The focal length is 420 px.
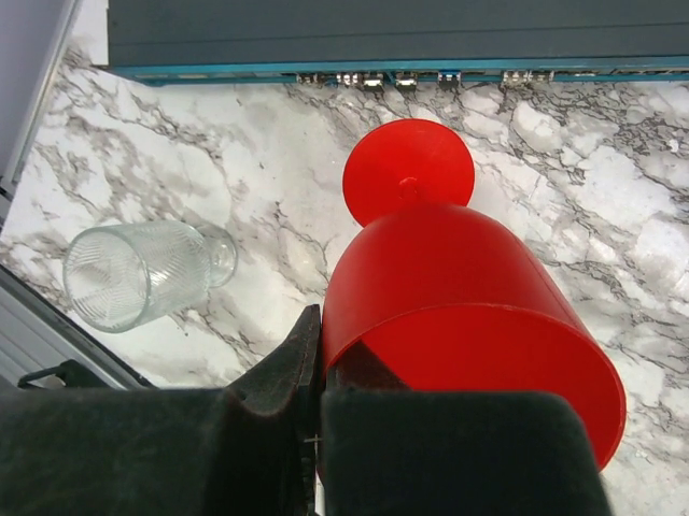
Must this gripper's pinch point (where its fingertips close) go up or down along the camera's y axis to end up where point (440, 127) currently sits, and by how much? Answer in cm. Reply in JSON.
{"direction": "up", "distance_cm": 8.9}

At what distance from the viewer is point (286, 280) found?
35.2 centimetres

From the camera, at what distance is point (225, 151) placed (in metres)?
0.349

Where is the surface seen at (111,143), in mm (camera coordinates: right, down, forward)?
(-214, -106, 378)

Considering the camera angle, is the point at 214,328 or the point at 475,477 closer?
the point at 475,477

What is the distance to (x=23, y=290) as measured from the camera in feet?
1.424

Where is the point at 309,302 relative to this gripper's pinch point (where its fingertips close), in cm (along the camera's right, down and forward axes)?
(-2.6, 1.5, 20.1)

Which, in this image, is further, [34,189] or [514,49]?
[34,189]

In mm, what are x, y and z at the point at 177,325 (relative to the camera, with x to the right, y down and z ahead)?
(-158, 59, 388)

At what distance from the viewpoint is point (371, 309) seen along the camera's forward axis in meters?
0.095

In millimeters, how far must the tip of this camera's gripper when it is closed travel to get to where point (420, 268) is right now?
57

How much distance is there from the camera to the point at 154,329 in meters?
0.396

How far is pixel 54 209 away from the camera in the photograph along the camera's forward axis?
0.407 m

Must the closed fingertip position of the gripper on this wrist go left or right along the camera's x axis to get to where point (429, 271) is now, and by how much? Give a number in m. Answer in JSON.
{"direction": "right", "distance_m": 0.025}

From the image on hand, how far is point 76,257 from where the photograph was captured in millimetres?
265

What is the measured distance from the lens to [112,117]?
0.374 m

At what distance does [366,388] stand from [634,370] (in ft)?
0.979

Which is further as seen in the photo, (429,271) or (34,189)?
(34,189)

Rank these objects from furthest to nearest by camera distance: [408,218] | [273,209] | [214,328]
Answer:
[214,328]
[273,209]
[408,218]

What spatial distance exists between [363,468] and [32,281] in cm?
51.3

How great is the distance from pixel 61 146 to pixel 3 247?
0.439 ft

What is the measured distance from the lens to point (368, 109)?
31.4 cm

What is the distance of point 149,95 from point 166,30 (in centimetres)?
7.8

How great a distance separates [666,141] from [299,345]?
29.0 cm

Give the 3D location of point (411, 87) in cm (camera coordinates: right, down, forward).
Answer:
(4.4, -12.1, 29.3)

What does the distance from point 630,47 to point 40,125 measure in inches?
18.92

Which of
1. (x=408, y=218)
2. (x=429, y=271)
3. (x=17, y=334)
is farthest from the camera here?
(x=17, y=334)
